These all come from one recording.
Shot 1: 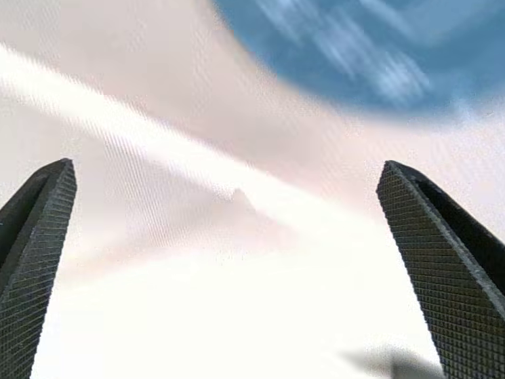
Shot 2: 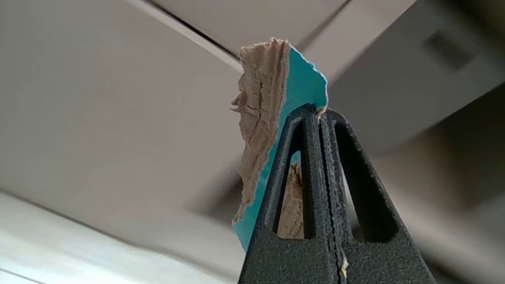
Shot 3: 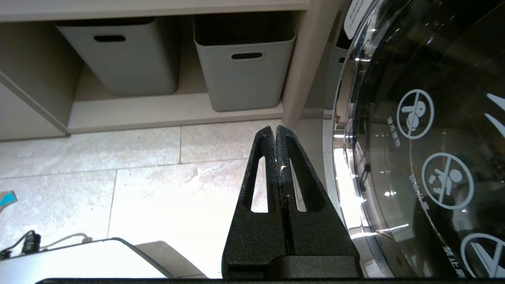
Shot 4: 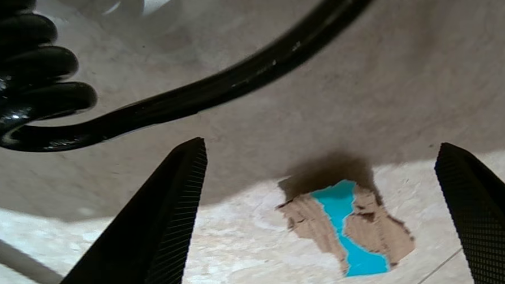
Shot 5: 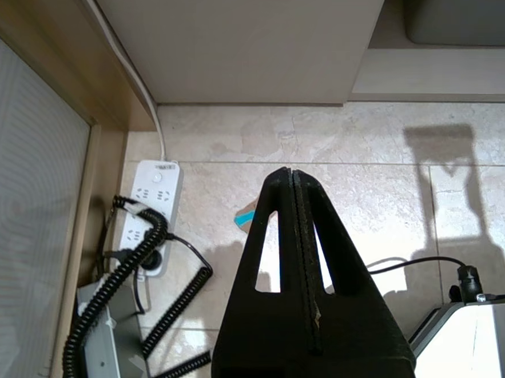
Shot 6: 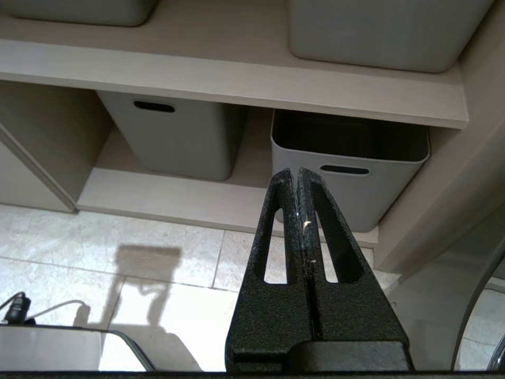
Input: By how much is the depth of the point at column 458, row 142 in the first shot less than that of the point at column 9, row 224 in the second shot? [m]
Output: 0.623m
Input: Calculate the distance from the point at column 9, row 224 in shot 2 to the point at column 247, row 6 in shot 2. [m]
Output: approx. 0.657m
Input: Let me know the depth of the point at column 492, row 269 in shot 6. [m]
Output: approx. 0.347m
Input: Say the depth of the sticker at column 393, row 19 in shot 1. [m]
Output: approx. 0.139m
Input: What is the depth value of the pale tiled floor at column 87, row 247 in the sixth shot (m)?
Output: approx. 0.821m
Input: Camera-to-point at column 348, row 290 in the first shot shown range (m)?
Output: approx. 0.295m
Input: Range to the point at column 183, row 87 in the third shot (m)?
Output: approx. 0.920m
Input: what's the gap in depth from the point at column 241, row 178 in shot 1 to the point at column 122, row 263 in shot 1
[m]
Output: approx. 0.081m
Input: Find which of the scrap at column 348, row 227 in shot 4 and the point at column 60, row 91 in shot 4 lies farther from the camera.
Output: the scrap at column 348, row 227 in shot 4
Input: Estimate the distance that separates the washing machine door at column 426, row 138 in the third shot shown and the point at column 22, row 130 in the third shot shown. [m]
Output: approx. 1.040m
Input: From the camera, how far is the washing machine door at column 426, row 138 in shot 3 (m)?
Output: approx. 0.258m
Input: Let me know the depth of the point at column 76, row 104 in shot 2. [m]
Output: approx. 0.594m
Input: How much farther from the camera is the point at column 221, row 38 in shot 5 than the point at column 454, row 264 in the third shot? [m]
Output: 0.371m
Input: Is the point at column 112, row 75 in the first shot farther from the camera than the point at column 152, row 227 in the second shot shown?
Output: no
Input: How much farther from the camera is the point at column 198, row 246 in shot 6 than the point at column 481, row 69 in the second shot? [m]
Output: 0.248m
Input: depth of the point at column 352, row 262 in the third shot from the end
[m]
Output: approx. 0.258m
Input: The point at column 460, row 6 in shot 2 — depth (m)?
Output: approx. 0.506m
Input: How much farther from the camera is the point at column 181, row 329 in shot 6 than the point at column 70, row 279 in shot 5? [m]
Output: 0.096m
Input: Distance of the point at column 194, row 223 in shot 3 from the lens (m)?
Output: approx. 0.747m
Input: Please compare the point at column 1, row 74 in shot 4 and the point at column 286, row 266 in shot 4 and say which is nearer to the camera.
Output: the point at column 1, row 74 in shot 4
